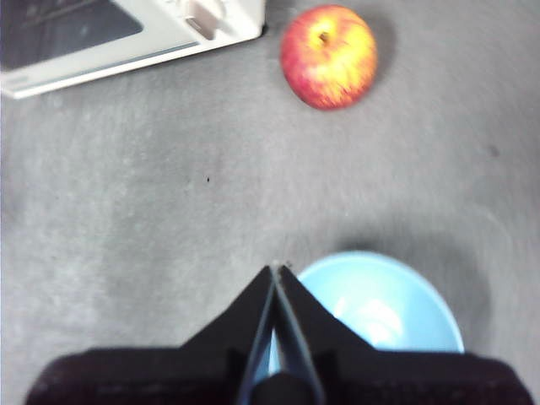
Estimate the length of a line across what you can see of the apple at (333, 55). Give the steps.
True span ≈ 7.3 cm
Edge pixels: (284, 72), (376, 42)
Span in pixels = √((376 − 284)² + (72 − 42)²) = 97 px
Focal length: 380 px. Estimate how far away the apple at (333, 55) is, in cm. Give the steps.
Distance from the camera = focal length × true span ÷ span in pixels = 380 × 7.3 ÷ 97 = 28.6 cm
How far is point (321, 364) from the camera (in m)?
0.067
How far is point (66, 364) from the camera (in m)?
0.054
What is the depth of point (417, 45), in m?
0.322
